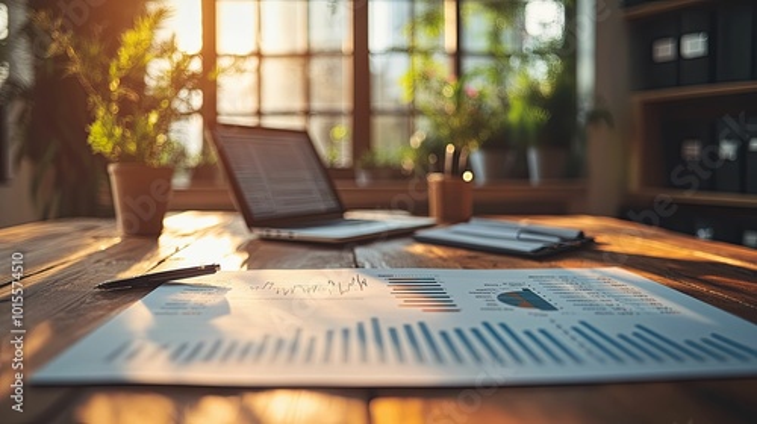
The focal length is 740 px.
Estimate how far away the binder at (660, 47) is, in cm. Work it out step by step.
Endpoints: (659, 16), (660, 87)
True size ≈ 26.2 cm
Size in the image = √((660 - 659)² + (87 - 16)²) = 71 px
Distance from the camera = focal length · true size / size in the image = 740 · 26.2 / 71 = 273.1 cm
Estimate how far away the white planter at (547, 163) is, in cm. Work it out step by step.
Endpoints: (527, 164), (566, 164)
True size ≈ 15.7 cm
Size in the image = 566 - 527 = 39 px
Distance from the camera = focal length · true size / size in the image = 740 · 15.7 / 39 = 297.9 cm
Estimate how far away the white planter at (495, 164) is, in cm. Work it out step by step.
Endpoints: (469, 160), (514, 160)
True size ≈ 18.4 cm
Size in the image = 514 - 469 = 45 px
Distance from the camera = focal length · true size / size in the image = 740 · 18.4 / 45 = 302.6 cm
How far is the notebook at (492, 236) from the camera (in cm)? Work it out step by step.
Endpoints: (423, 229), (586, 245)
True size ≈ 25.3 cm
Size in the image = √((586 - 423)² + (245 - 229)²) = 164 px
Distance from the camera = focal length · true size / size in the image = 740 · 25.3 / 164 = 114.2 cm
